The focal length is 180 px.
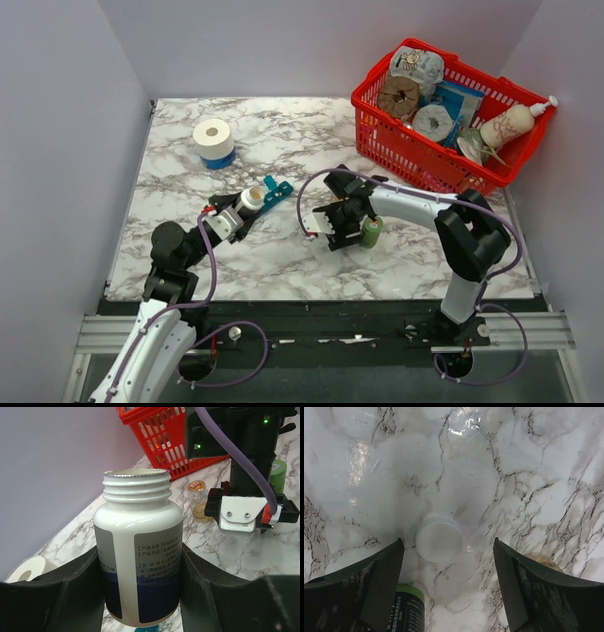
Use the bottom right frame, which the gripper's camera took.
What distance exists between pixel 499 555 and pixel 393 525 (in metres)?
0.086

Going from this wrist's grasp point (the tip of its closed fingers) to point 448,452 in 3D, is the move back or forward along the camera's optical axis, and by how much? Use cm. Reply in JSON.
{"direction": "back", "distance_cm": 1.9}

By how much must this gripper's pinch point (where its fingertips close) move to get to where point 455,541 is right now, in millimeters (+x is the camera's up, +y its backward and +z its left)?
(3, -2, -7)

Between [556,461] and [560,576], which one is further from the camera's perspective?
[556,461]

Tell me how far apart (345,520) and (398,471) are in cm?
5.7

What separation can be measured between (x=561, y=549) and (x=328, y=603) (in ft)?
0.640

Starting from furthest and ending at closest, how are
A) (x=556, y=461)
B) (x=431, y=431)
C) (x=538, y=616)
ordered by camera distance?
1. (x=556, y=461)
2. (x=431, y=431)
3. (x=538, y=616)

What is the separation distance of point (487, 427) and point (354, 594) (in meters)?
0.126

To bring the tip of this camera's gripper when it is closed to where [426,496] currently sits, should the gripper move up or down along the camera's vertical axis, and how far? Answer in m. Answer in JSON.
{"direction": "up", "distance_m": 0.038}

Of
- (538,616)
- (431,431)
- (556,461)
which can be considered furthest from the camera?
(556,461)

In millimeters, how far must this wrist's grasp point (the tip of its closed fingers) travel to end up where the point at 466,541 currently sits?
23

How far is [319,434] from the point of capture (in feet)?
0.377

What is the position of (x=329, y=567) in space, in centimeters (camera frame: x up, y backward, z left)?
(-4.1, -15.8, 10.9)

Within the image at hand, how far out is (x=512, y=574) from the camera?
0.097 metres

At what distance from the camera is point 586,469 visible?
15.0 cm

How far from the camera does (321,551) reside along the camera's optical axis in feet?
0.493

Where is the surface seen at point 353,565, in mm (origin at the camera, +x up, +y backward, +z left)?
(-23, -94, 52)

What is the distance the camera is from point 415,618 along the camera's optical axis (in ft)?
0.503

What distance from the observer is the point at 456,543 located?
15.2cm

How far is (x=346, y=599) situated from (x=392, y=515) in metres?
0.082

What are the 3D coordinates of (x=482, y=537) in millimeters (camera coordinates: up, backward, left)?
(-15, -166, -25)

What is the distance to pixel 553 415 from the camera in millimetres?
129

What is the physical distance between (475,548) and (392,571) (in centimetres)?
7.7

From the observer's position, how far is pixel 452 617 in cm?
20.8

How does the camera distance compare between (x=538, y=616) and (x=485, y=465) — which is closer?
(x=538, y=616)

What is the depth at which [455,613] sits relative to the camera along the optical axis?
205 millimetres
